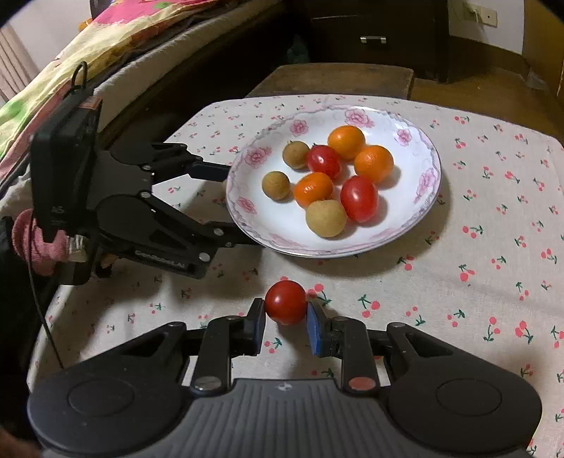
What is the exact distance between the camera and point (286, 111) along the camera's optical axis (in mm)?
335

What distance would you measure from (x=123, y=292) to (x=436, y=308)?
11.44 inches

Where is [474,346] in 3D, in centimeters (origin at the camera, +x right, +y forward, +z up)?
(12.8, 13.2, -6.8)

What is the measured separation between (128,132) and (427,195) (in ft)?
1.452

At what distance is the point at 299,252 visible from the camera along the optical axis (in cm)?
16.9

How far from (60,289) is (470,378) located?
437 millimetres

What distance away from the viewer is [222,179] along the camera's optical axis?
0.257m

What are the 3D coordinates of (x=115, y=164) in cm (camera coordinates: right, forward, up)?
(-14.3, 18.1, 6.8)

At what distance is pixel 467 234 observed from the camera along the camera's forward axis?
173 mm

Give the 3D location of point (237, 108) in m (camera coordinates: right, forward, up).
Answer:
(-0.075, 0.383, 0.222)

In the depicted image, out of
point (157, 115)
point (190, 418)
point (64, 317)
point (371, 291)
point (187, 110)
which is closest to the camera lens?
point (190, 418)

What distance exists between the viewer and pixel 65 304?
10.08 inches

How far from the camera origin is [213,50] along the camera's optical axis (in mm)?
474

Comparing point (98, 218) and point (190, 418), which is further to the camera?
point (98, 218)

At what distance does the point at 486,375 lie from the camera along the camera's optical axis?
1.93 inches

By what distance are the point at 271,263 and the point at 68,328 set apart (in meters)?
0.277

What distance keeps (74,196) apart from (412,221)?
224 millimetres

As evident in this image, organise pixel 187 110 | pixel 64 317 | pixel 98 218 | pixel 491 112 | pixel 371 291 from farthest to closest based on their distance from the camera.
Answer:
pixel 491 112 > pixel 187 110 > pixel 64 317 > pixel 371 291 > pixel 98 218

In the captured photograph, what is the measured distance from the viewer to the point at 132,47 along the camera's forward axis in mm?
324

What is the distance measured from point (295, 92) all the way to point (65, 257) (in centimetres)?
39.2

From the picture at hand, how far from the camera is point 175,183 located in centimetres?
31.0

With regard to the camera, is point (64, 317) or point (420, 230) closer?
point (420, 230)

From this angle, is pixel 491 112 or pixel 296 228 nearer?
pixel 296 228
